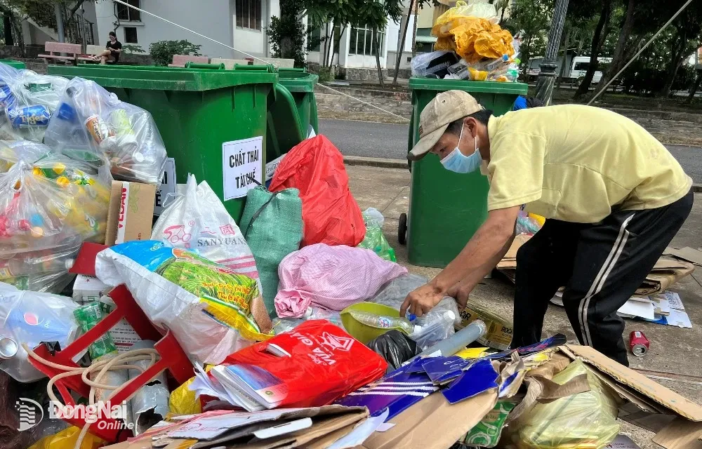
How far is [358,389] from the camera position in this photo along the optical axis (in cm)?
164

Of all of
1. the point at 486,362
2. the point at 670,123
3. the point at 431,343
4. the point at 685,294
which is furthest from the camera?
the point at 670,123

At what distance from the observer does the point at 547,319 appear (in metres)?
3.04

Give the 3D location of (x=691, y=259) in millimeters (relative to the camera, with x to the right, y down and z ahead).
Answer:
(2224, 227, 3463)

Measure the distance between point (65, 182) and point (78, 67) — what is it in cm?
87

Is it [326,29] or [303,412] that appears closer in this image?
[303,412]

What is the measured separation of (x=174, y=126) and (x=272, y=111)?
42.0 inches

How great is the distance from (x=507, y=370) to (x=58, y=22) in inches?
831

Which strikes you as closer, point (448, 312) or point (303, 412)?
point (303, 412)

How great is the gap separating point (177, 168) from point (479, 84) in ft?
6.39

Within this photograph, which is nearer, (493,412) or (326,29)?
(493,412)

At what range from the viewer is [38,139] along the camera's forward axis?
2623mm

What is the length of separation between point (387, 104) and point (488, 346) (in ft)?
39.1

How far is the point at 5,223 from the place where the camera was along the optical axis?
2.18m

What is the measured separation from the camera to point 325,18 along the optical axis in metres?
15.4

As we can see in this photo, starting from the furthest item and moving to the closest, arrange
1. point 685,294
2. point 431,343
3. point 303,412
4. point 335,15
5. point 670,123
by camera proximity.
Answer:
point 335,15, point 670,123, point 685,294, point 431,343, point 303,412

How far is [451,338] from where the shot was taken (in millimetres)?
2088

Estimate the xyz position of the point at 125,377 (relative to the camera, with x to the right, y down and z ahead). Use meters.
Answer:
(-0.82, 0.55, 1.92)

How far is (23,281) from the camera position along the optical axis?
2266mm

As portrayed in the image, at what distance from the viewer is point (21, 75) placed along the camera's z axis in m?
2.74

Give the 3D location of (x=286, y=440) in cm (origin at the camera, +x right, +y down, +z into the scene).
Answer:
(-15, 49, 120)

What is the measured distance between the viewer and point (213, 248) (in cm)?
243

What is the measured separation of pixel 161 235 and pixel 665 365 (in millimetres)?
2476
